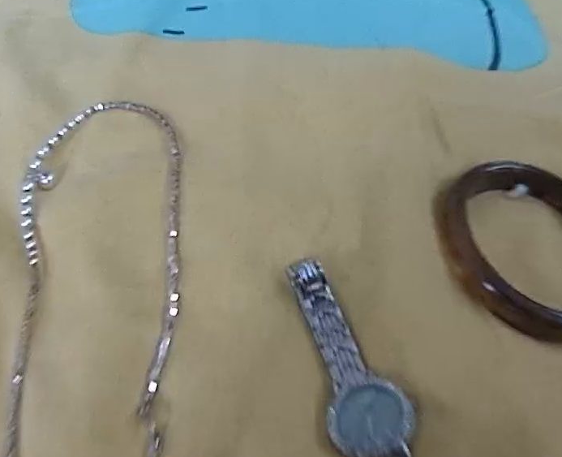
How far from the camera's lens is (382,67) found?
226mm

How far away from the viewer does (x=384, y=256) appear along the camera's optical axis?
0.155 metres

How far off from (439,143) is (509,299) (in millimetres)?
75

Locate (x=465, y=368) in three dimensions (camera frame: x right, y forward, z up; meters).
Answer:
(0.052, 0.131, -0.039)

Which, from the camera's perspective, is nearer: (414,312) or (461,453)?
(461,453)

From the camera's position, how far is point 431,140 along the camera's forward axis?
191 mm

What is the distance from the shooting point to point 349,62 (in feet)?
0.747

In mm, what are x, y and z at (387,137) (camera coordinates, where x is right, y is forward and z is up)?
(40, 191, 36)

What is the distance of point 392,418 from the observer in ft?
0.399

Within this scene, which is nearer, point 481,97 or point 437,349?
point 437,349

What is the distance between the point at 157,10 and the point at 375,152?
178 millimetres

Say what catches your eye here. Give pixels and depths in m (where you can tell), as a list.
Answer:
- dark brown bangle (526, 260)
- silver wristwatch (353, 374): 0.131 m
- silver chain necklace (89, 325)

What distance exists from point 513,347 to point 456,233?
1.67 inches

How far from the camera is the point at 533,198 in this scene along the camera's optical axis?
17.6cm

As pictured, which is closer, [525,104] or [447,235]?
[447,235]

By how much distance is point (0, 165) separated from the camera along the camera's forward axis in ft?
0.626

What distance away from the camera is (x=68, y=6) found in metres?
0.296

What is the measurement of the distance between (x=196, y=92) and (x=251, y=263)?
95 millimetres
